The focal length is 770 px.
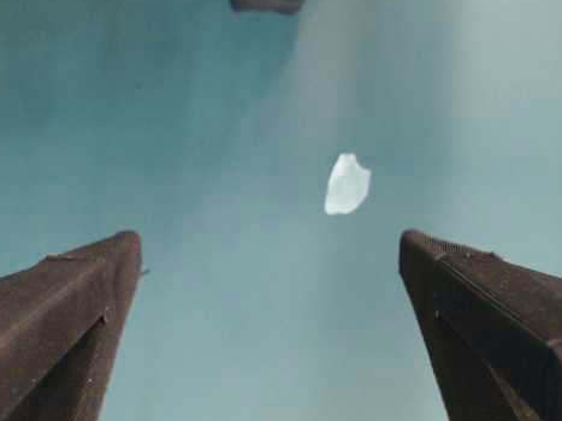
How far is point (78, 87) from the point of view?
0.227 meters

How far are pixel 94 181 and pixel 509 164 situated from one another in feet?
0.409

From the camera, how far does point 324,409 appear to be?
226 millimetres

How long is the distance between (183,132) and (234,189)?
2.3 cm

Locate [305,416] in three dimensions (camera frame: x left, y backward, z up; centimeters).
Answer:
(-0.7, -22.5, -6.1)

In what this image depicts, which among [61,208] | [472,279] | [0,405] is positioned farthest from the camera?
[61,208]

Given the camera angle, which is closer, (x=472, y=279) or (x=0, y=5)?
(x=472, y=279)

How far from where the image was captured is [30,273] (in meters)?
0.126

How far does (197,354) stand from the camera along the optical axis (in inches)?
8.86

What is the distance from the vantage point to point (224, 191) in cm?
22.7

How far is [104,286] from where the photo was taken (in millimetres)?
136

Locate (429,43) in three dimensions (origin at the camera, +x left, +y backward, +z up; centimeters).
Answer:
(-4.5, -23.2, 5.1)

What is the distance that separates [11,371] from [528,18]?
0.193m

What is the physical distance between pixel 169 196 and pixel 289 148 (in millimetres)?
38

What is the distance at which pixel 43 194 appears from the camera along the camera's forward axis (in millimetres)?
225

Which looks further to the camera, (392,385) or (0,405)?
(392,385)

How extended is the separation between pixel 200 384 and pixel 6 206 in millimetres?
77

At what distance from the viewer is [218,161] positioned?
228 millimetres

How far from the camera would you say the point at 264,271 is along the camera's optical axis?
227mm

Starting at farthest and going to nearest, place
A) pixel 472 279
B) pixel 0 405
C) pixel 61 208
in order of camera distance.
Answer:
pixel 61 208 > pixel 472 279 > pixel 0 405

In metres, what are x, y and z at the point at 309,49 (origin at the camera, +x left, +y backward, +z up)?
(-0.009, -0.230, 0.048)

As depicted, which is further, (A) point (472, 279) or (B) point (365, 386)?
(B) point (365, 386)

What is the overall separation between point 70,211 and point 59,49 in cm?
4.8
